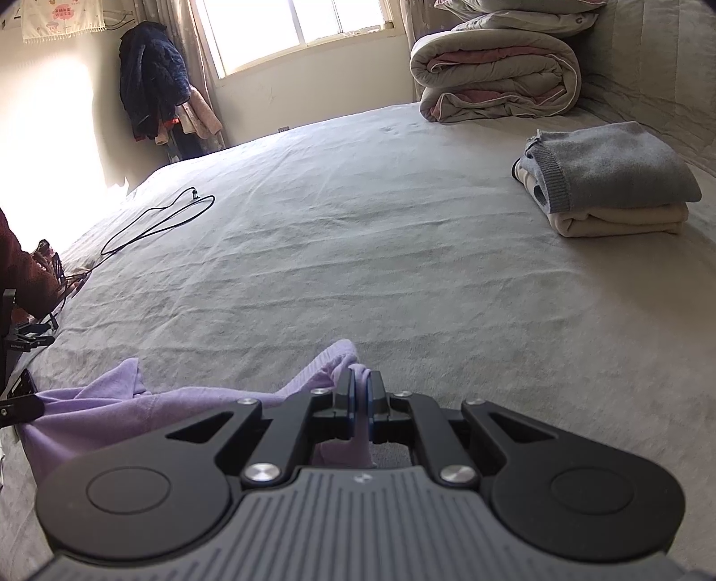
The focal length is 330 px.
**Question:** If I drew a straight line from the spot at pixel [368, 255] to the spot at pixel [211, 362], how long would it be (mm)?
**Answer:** 195 millimetres

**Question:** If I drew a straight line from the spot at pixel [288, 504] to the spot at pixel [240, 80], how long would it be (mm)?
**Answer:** 2761 millimetres

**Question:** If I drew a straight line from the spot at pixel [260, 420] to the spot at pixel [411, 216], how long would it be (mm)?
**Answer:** 362 millimetres

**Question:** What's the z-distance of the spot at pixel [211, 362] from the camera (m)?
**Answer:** 0.281 metres

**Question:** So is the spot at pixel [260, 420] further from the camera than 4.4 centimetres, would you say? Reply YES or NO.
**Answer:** YES

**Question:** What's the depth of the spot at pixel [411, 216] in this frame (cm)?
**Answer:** 40.6 centimetres

